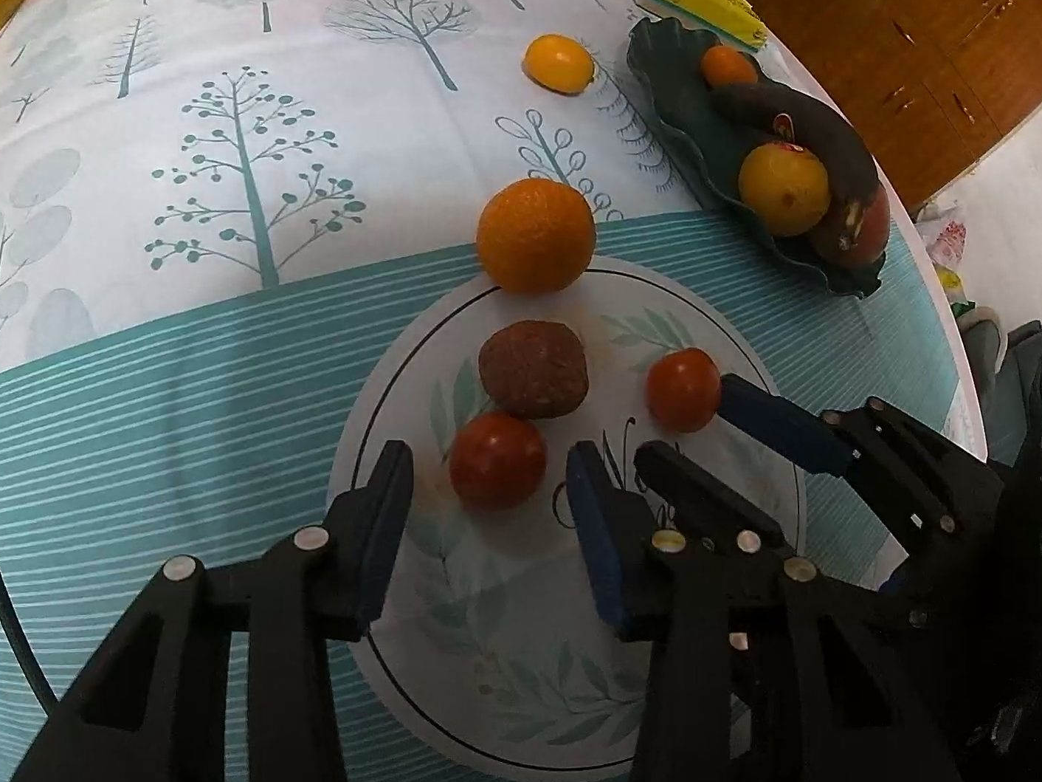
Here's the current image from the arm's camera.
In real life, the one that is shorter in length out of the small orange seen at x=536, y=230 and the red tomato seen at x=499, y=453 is the red tomato.
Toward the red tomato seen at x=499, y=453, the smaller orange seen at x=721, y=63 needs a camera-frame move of 0.16 metres to the left, 0.23 metres down and 0.13 metres back.
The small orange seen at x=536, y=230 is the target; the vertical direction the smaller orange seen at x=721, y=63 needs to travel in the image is down.
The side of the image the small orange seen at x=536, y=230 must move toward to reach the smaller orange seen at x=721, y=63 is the right.
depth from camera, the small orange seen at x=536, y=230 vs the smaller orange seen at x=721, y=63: closer
